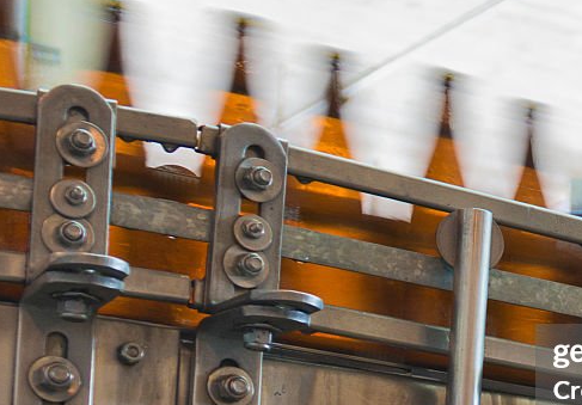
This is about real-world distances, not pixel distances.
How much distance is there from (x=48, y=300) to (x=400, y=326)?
0.21 metres

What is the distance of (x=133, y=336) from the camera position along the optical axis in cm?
77

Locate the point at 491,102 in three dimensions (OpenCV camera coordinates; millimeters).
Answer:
(154, -77, 1058)

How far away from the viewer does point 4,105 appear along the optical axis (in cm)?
74

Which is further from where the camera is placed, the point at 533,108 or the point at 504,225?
the point at 533,108

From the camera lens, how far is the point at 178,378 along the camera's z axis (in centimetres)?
78

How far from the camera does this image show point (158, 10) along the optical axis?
0.96 meters

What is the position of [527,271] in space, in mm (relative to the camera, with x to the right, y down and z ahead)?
(159, 47, 923)

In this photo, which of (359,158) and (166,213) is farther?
(359,158)

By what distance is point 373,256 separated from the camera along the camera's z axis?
825 millimetres

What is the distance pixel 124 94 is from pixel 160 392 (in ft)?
0.80

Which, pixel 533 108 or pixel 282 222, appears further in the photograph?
pixel 533 108

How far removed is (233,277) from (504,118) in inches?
14.5

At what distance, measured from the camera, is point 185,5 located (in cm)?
659

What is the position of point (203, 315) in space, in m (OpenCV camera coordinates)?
(-0.05, 0.07, 0.84)

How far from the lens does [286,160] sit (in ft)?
2.60

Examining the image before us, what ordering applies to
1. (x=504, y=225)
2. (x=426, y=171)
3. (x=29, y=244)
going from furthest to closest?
(x=426, y=171) > (x=504, y=225) > (x=29, y=244)

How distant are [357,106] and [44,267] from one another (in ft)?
1.15

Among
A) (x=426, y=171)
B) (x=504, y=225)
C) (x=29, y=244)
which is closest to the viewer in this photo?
(x=29, y=244)

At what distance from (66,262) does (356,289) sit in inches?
9.1

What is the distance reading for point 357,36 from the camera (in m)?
7.06

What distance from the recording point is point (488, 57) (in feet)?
23.4

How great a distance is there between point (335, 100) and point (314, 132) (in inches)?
1.1
